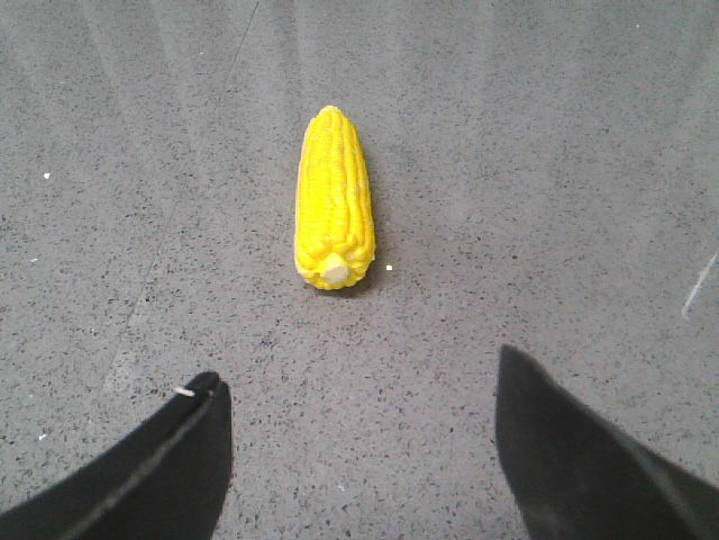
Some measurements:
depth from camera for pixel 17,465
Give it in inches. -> 10.7 in
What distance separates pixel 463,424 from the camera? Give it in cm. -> 28.3 cm
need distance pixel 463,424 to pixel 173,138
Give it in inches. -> 12.9 in
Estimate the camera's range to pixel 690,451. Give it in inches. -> 10.7 in
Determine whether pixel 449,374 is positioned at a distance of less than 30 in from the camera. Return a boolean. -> true
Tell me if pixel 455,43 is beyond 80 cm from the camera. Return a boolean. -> false
